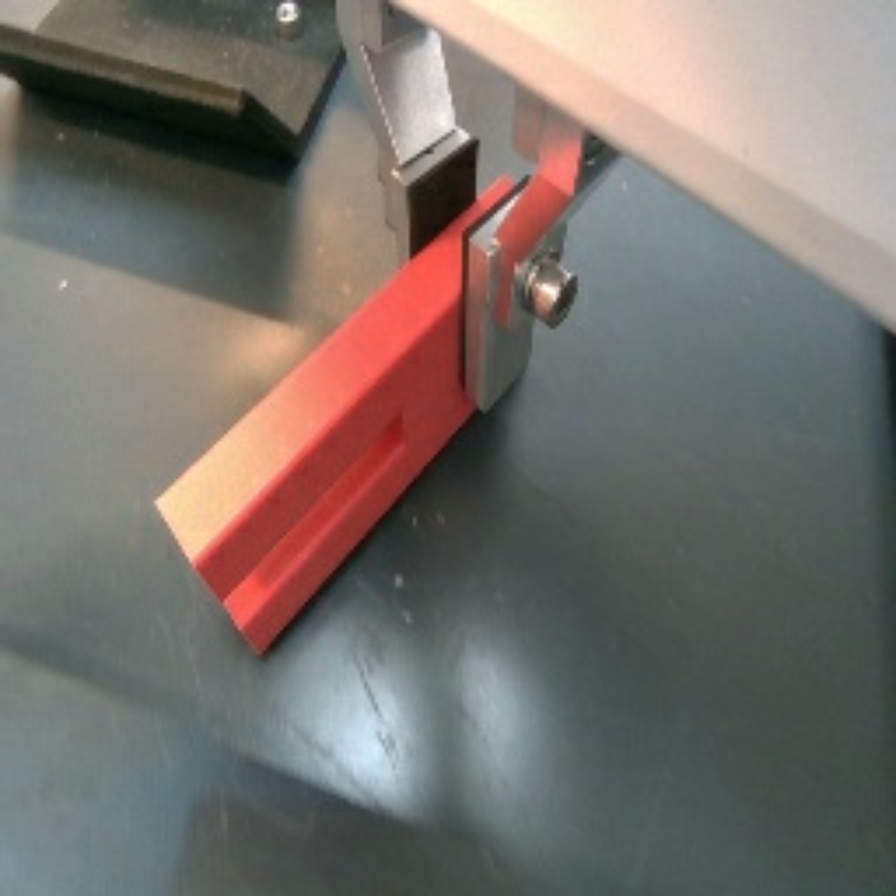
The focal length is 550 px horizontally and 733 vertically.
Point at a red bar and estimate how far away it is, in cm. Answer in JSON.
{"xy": [267, 516], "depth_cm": 11.8}
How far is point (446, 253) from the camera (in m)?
0.144
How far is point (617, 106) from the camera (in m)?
0.069
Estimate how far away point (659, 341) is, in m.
0.174
